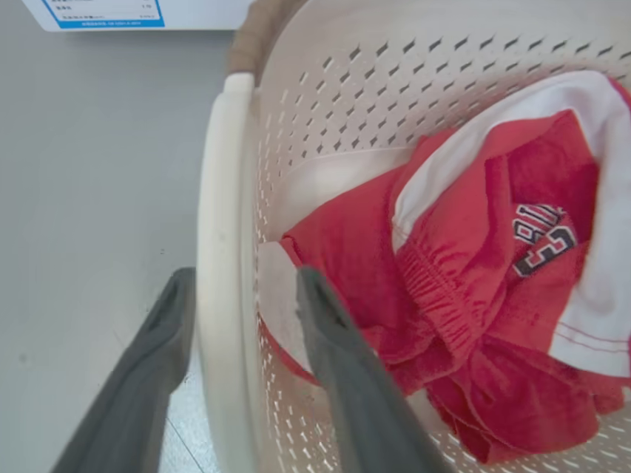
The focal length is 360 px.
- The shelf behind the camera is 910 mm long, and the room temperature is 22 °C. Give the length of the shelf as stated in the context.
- 910 mm
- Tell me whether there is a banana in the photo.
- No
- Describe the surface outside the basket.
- It is a plain, smooth grey surface.
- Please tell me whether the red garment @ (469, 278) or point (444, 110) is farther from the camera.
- Point (444, 110).
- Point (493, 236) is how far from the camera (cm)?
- 17.5 centimetres.
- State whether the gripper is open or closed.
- Open
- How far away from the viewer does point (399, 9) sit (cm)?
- 14.5 centimetres.
